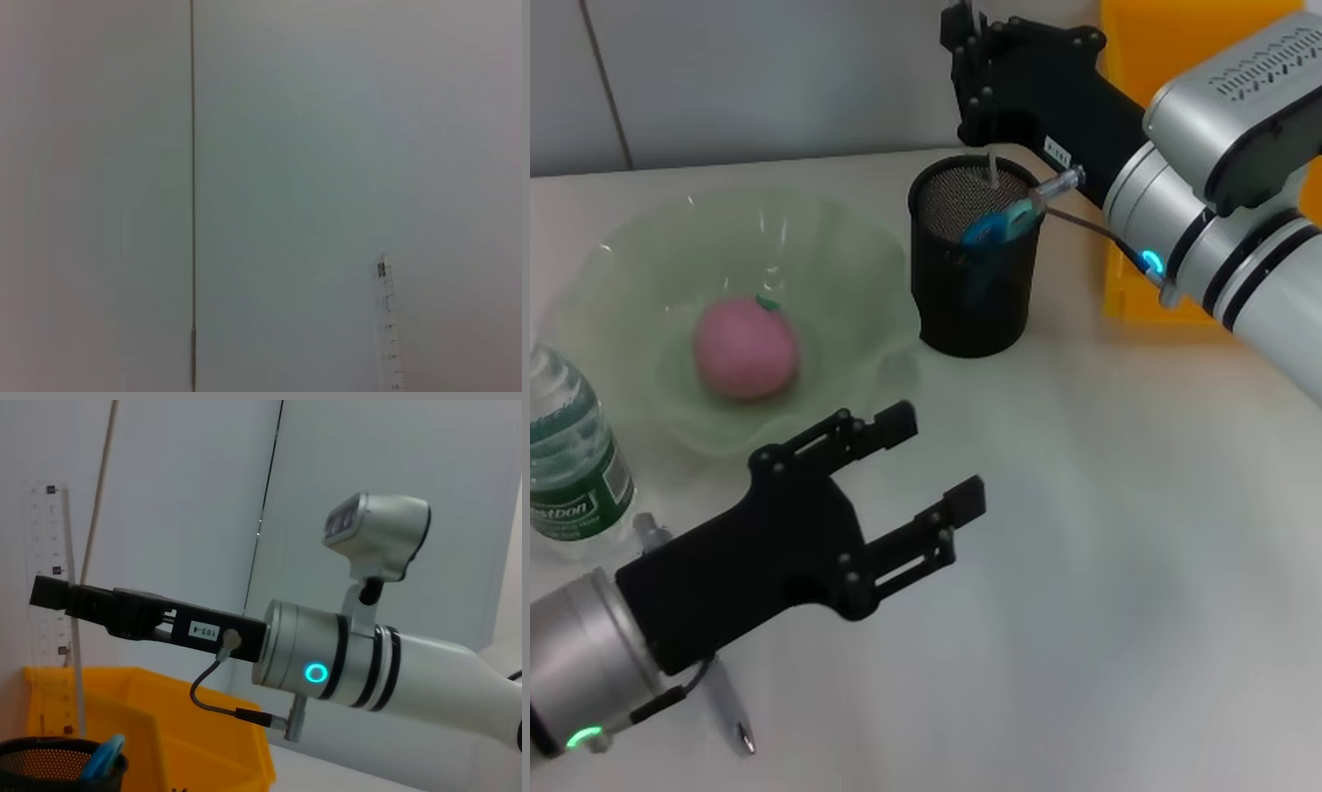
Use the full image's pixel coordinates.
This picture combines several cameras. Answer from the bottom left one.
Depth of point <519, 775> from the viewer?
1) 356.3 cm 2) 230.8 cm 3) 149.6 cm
2
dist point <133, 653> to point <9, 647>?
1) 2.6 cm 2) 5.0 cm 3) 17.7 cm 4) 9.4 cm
3
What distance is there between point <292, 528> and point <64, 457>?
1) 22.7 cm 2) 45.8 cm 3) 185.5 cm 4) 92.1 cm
2
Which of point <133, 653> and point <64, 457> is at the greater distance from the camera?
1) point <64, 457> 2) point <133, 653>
2
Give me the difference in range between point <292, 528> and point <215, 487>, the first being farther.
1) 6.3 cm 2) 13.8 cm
2
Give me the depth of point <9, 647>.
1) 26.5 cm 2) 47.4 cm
2
